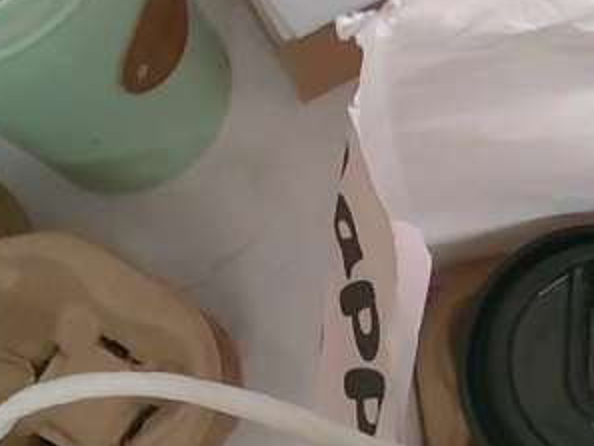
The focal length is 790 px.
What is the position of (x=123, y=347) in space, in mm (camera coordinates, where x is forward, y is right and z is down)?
(321, -68, 50)

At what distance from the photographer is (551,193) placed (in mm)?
216

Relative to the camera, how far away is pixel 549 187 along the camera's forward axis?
0.212 meters

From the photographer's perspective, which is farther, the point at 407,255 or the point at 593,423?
the point at 593,423

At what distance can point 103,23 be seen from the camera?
0.280 metres

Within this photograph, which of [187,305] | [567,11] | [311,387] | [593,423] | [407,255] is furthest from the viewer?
[311,387]

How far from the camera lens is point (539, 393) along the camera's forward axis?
0.697 ft

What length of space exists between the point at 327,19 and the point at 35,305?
16.4cm

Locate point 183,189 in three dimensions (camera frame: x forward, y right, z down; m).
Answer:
(0.389, -0.054, -0.016)

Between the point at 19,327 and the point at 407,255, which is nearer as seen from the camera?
the point at 407,255

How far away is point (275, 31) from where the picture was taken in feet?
1.130

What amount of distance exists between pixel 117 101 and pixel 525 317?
179 millimetres

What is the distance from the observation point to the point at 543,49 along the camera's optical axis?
0.142 meters

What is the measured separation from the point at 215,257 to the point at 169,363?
84 millimetres

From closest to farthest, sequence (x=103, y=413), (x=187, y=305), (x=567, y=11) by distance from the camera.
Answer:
(x=567, y=11)
(x=187, y=305)
(x=103, y=413)

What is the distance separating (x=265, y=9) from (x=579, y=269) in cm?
19.1

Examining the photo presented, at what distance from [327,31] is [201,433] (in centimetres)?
17.5

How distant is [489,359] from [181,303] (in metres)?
0.115

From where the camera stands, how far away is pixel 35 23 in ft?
0.846

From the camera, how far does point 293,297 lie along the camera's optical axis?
36.5 centimetres

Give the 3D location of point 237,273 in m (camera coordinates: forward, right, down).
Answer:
(0.373, -0.027, 0.024)

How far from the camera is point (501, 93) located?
15.7 centimetres

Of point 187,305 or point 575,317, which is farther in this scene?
point 187,305
